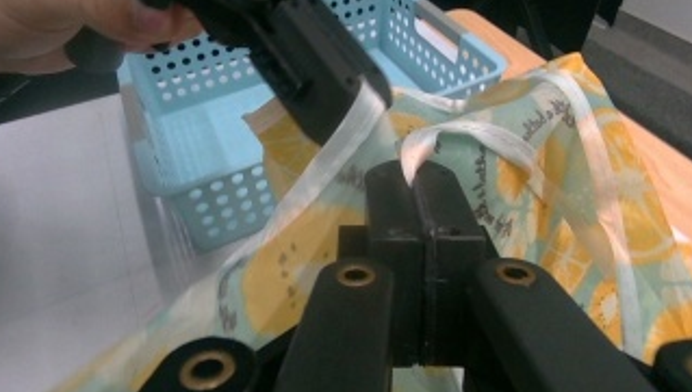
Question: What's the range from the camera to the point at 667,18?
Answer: Around 152.6 centimetres.

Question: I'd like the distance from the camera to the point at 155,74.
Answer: The point at 155,74 sits about 46.5 centimetres away.

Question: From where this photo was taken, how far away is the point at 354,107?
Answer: 11.5 centimetres, roughly.

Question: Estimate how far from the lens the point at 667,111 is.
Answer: I'd say 138.6 centimetres.

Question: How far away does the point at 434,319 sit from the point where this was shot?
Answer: Maybe 7.8 centimetres.

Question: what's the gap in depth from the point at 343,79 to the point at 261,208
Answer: Depth difference is 24.8 centimetres.

